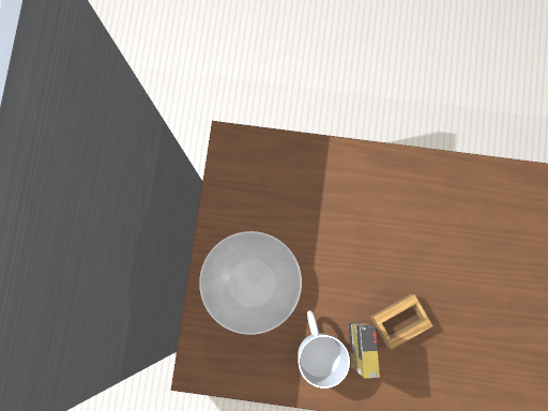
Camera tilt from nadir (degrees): 9°
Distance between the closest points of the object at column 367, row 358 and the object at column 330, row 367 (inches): 0.6 in
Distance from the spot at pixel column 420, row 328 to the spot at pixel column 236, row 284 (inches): 13.5 in
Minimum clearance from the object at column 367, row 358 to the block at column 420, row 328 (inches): 0.8 in
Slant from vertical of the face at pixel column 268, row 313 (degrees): 47°
